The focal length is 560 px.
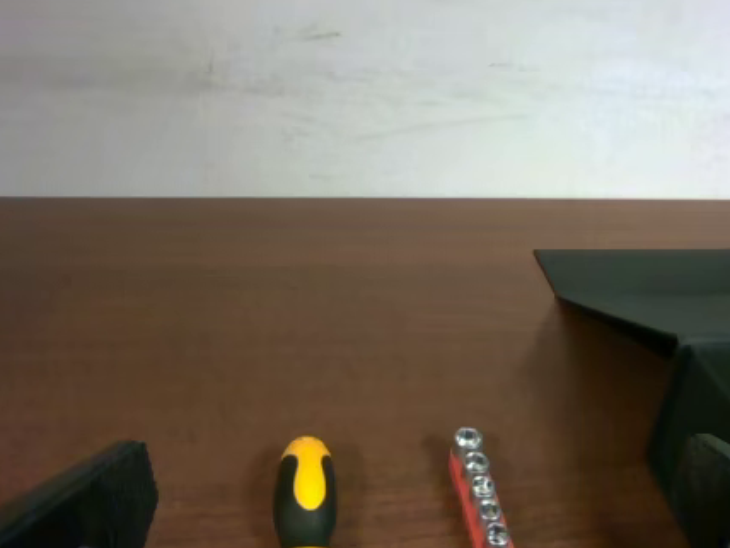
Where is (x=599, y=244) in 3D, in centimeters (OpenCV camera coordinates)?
(23.2, -2.9, 52.7)

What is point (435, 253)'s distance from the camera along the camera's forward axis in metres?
0.511

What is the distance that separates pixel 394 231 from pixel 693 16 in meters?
0.370

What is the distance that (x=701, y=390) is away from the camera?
25.8 cm

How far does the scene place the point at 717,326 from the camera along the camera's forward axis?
286 millimetres

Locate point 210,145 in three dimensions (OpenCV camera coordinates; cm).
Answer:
(-15.8, -13.3, 59.0)

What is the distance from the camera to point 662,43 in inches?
21.06

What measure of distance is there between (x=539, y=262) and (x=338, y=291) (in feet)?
0.613

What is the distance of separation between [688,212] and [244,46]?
505 millimetres

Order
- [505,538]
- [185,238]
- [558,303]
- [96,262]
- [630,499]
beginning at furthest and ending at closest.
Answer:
1. [185,238]
2. [96,262]
3. [558,303]
4. [630,499]
5. [505,538]

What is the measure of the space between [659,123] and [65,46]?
604mm

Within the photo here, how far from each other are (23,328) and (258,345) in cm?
17.0

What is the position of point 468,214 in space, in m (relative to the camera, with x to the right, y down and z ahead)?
(0.111, -0.064, 0.585)

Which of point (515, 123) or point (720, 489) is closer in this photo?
point (720, 489)

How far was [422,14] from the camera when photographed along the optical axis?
525mm

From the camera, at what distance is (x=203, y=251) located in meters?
0.515

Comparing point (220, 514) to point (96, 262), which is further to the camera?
point (96, 262)

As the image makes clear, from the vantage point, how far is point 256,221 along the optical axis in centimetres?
57.1

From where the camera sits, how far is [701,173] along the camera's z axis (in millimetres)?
606

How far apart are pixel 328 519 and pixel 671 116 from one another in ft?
1.817

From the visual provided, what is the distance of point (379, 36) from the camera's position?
1.758 feet

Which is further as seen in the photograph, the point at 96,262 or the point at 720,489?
the point at 96,262

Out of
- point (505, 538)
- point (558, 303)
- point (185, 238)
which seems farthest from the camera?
point (185, 238)
